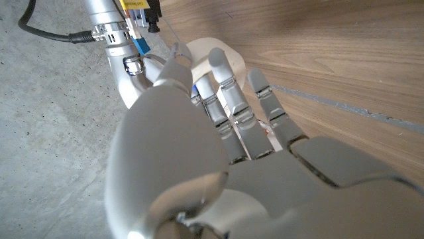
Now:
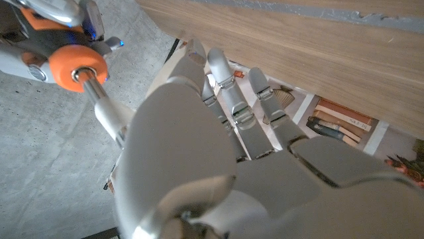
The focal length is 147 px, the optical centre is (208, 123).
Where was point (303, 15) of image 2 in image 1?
[320, 102]
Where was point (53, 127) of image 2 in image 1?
[98, 155]
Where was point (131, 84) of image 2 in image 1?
hidden
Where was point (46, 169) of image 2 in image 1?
[80, 192]
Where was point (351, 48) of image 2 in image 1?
[366, 131]
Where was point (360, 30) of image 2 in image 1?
[371, 121]
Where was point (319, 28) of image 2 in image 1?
[335, 112]
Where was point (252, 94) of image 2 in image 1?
hidden
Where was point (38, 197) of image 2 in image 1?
[65, 218]
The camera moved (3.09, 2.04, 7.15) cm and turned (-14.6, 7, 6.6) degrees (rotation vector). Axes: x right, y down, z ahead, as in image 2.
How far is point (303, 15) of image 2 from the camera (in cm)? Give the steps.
Match in image 1: (320, 102)
Lens distortion: small, but non-square pixels can throw off triangulation
Estimated depth ≈ 26.5 cm
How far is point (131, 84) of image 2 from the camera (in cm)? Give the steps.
Match in image 1: hidden, so can't triangulate
Estimated depth ≈ 89.2 cm
